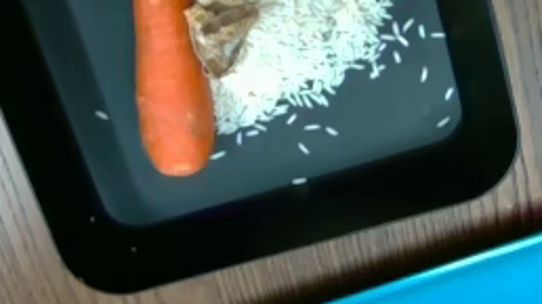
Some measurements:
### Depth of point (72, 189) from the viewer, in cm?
29.6 centimetres.

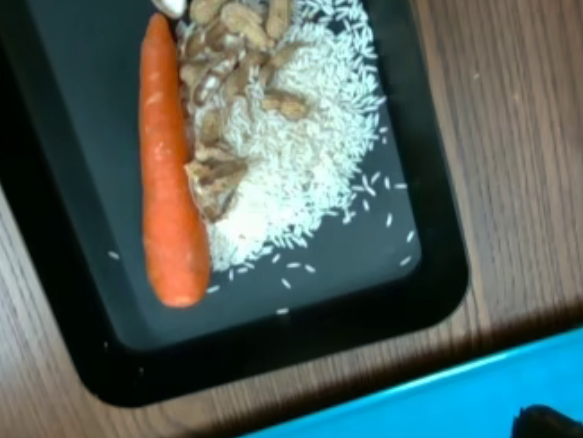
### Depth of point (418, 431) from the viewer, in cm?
33.1 centimetres.

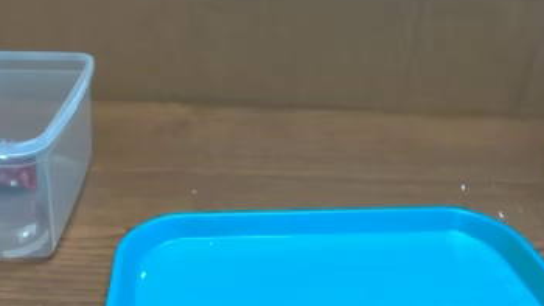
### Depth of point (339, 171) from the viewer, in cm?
49.5 centimetres.

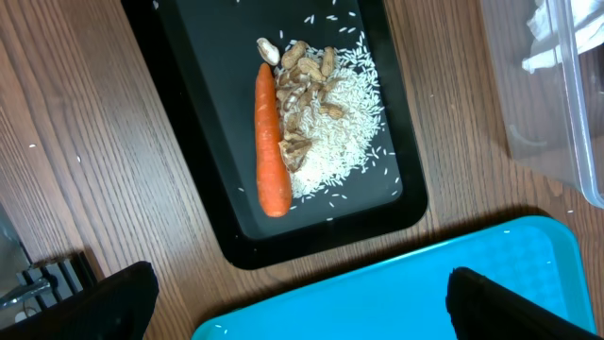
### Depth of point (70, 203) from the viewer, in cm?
30.9 centimetres.

